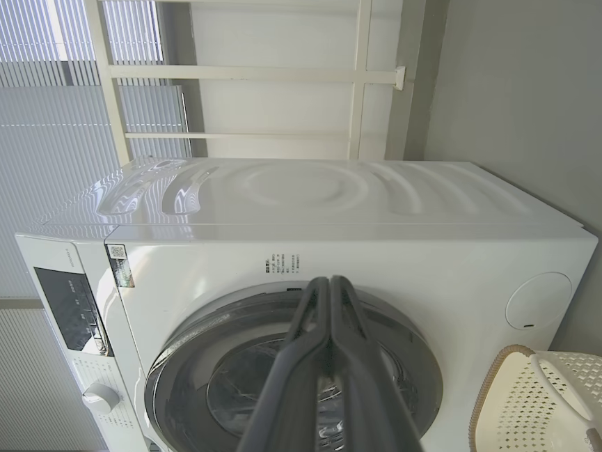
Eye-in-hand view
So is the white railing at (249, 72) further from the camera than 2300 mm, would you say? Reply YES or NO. NO
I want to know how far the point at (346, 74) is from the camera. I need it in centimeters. Its depth is about 108.1 cm.
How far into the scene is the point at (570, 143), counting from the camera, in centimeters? It's roughly 52.6 cm from the lens.
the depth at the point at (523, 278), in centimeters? The depth is 46.7 cm.
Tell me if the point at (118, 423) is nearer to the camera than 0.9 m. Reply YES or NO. YES
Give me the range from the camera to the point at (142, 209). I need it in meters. The depth is 0.493 m.
